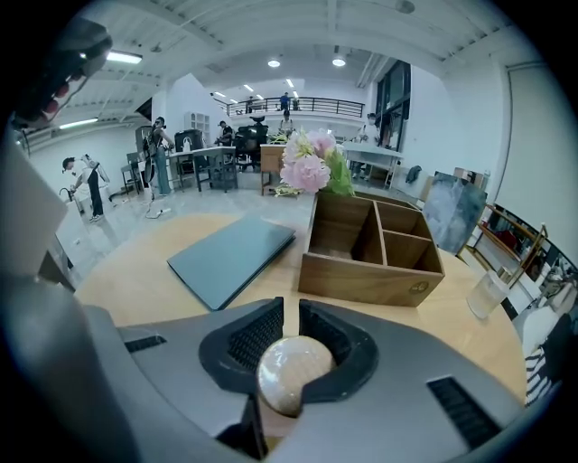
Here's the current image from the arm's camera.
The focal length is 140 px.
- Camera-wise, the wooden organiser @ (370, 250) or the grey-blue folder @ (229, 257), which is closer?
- The wooden organiser
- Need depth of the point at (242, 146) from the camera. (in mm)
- Around 2687 mm
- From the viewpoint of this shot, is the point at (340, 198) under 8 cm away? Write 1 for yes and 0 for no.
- 0
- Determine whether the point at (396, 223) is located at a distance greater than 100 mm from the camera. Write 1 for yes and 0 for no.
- 1
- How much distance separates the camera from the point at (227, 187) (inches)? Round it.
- Around 97 in
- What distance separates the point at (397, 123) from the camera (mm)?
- Around 3004 mm
